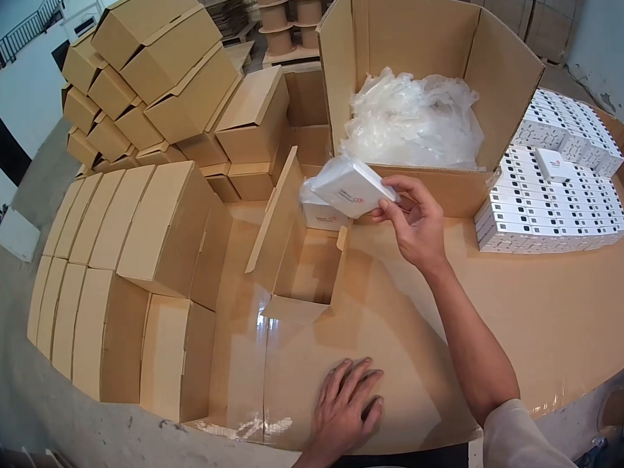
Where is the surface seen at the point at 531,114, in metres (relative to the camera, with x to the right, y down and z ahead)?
(0.501, -0.274, 0.398)

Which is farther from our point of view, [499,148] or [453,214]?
[453,214]

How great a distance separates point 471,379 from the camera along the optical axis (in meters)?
0.27

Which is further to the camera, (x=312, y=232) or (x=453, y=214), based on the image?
(x=312, y=232)

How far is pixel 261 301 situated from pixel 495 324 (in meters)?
0.45

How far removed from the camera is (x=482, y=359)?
26.5 cm

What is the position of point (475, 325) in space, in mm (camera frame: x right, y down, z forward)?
(217, 127, 288)

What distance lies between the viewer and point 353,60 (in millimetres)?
494

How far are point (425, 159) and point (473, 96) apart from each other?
23.1 centimetres

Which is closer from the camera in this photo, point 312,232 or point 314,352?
point 314,352

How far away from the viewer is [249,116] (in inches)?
16.37

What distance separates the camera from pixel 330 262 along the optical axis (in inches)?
19.08

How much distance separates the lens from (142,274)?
1.009 feet

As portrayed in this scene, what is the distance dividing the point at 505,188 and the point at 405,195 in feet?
0.86

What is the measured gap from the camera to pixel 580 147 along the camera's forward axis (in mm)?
377

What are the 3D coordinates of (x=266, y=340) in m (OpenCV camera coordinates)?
(-0.083, 0.189, 0.436)

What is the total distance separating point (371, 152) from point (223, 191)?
0.31 m

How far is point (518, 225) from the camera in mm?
377

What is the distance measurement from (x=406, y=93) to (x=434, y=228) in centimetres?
34.0

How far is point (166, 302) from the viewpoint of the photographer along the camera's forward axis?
38.7 cm

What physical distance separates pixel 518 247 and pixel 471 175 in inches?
8.04
